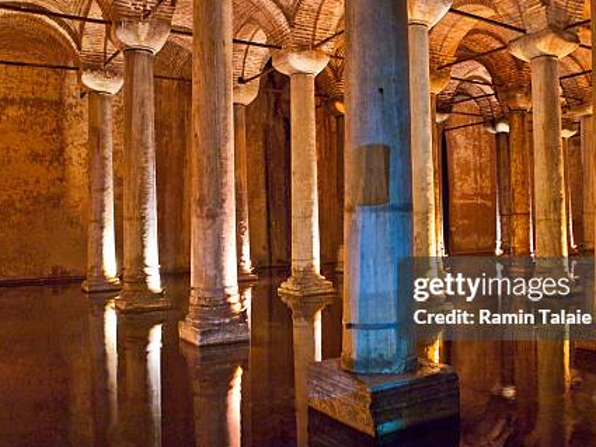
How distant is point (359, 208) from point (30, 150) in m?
14.4

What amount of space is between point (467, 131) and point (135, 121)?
17266mm

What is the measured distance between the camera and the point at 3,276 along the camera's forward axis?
15.8 meters

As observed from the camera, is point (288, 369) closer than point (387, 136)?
No

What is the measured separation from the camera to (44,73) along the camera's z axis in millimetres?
16397

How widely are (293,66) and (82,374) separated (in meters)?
7.79

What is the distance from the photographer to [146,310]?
1002 centimetres

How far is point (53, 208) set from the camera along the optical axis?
16444 mm

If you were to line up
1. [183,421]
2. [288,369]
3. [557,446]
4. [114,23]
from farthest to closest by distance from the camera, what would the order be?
1. [114,23]
2. [288,369]
3. [183,421]
4. [557,446]

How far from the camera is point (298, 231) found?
11686mm

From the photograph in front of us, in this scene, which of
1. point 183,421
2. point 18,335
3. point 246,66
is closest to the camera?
point 183,421

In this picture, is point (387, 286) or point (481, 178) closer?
point (387, 286)

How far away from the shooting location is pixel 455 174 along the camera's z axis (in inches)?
927

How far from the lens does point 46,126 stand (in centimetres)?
1642

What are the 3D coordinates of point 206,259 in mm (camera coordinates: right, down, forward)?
(-1160, 462, 7384)

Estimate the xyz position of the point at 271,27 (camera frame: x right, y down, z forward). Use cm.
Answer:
(-57, -427, 1232)

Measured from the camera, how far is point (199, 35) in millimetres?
7444

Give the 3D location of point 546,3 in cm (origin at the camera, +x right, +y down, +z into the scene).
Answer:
(483, -428, 1081)

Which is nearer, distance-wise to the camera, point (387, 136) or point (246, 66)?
point (387, 136)

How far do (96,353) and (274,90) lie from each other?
14.5m

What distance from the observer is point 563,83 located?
17.8m

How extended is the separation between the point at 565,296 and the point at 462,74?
1282cm

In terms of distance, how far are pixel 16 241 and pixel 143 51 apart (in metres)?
8.35
